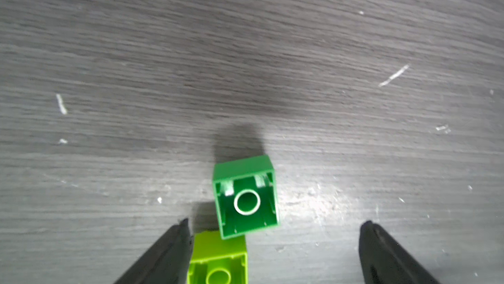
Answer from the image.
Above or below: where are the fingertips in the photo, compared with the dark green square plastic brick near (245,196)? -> below
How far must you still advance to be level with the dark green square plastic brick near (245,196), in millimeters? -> 30 mm
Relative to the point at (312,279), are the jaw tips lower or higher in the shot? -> higher
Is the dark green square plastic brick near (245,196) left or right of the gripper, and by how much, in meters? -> left: 0.014 m
